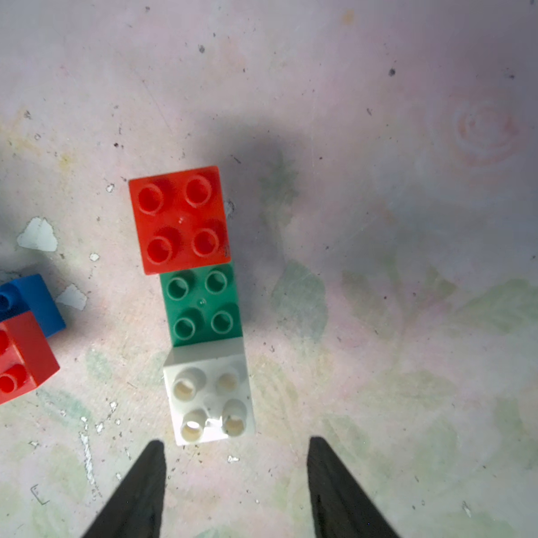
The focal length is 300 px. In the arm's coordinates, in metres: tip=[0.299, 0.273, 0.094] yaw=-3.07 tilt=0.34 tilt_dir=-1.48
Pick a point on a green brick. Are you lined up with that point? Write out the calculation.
Green brick: at (199, 292)
Spot straight below the gripper: (229, 414)
Offset right in the image ≈ -0.013 m
Offset up in the image ≈ 0.040 m
Image right, in the arm's axes = (cos(yaw), sin(yaw)) = (cos(-3.07), sin(-3.07)) = (-0.997, -0.072)
Image up, in the arm's axes = (-sin(yaw), cos(yaw)) = (0.072, -0.997)
Move = offset right * image right + offset up * image up = -0.013 * (-0.997, -0.072) + 0.040 * (0.072, -0.997) = (0.016, -0.039) m
Goal = tip + move = (0.299, 0.273) + (0.016, -0.039) = (0.315, 0.234) m
Distance to move = sqrt(0.016^2 + (-0.039)^2) = 0.042 m
Lined up (within 0.02 m)? 0.042 >= 0.02, so no
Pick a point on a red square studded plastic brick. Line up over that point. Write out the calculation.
Red square studded plastic brick: at (178, 208)
Spot straight below the gripper: (229, 414)
Offset right in the image ≈ -0.018 m
Offset up in the image ≈ 0.070 m
Image right, in the arm's axes = (cos(yaw), sin(yaw)) = (cos(-3.07), sin(-3.07)) = (-0.997, -0.072)
Image up, in the arm's axes = (-sin(yaw), cos(yaw)) = (0.072, -0.997)
Move = offset right * image right + offset up * image up = -0.018 * (-0.997, -0.072) + 0.070 * (0.072, -0.997) = (0.023, -0.068) m
Goal = tip + move = (0.299, 0.273) + (0.023, -0.068) = (0.322, 0.205) m
Distance to move = sqrt(0.023^2 + (-0.068)^2) = 0.072 m
Lined up before moving (within 0.02 m)? 0.072 >= 0.02, so no
